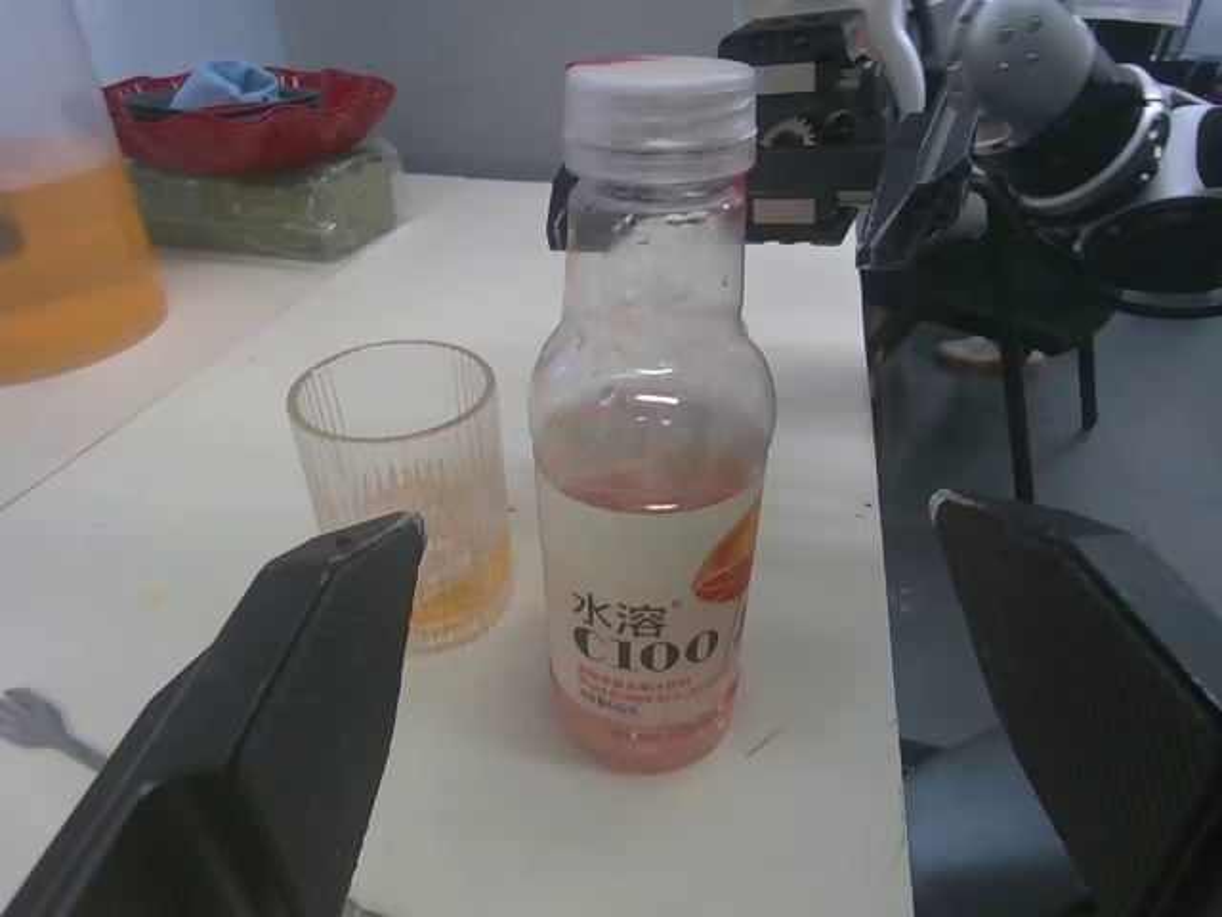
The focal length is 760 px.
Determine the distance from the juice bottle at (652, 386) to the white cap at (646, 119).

57 millimeters

